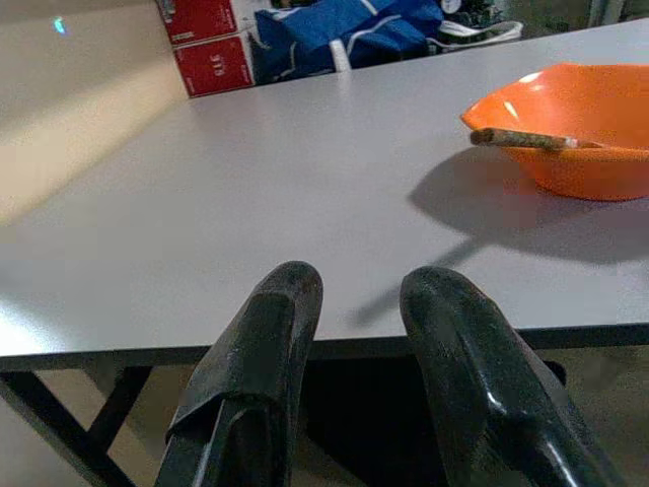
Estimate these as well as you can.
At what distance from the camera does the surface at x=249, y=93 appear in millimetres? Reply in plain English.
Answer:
The camera is 814 millimetres from the surface at x=249, y=93.
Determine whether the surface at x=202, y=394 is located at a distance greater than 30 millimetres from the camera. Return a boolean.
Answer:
true
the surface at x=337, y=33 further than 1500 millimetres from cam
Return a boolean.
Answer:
false
